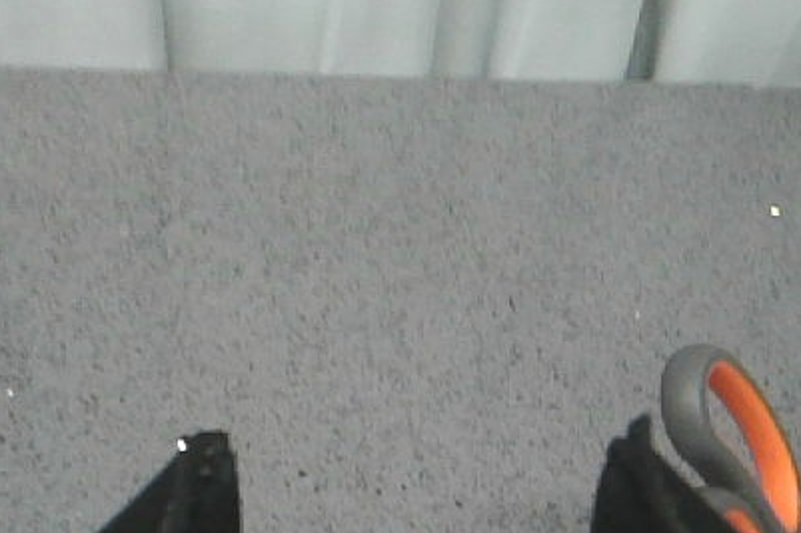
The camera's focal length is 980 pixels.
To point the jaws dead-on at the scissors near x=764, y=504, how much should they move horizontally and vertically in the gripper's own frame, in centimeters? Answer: It's 8.8cm to the right and 8.3cm down.
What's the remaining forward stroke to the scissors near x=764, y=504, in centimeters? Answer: 11.3cm along the approach axis.
